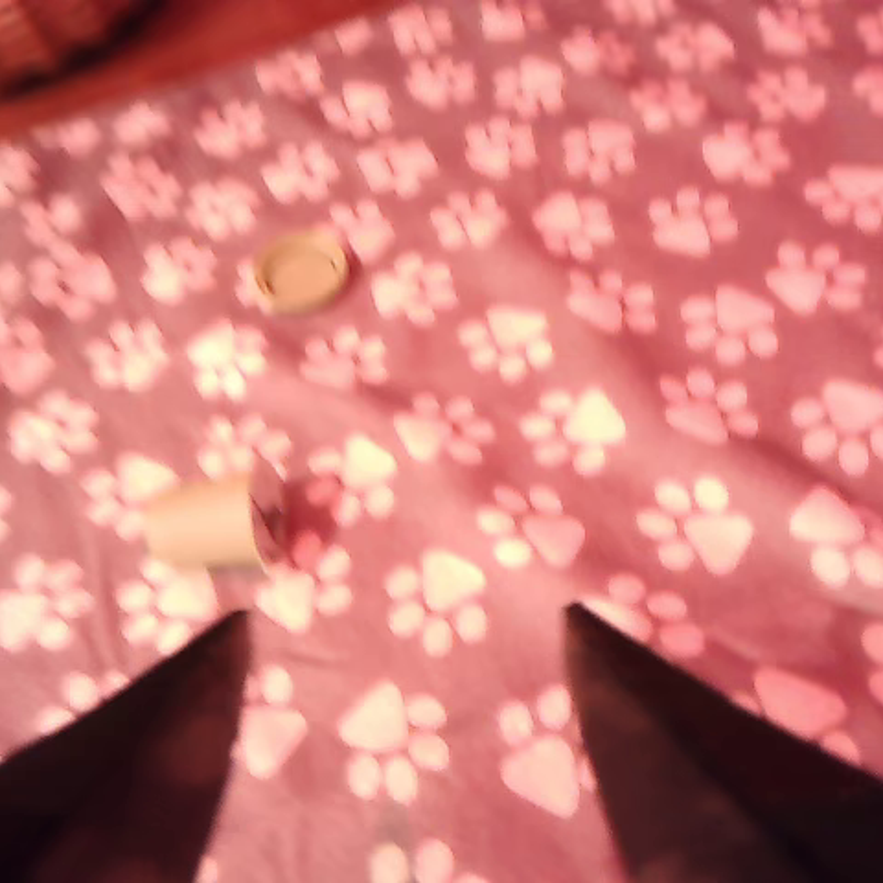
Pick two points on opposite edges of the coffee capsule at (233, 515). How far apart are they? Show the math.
Actual span ≈ 4.4 cm
Edges: (144, 515), (284, 515)
Apparent span = 284 - 144 = 140 px
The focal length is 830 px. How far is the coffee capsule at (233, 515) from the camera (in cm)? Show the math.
Depth = focal length × actual span / apparent span = 830 × 4.4 / 140 = 26.1 cm
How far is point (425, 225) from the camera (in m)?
0.340
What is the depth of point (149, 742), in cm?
8.9
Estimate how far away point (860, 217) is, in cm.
31.1
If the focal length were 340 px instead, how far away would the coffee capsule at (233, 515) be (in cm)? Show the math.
Depth = focal length × actual span / apparent span = 340 × 4.4 / 140 = 10.7 cm
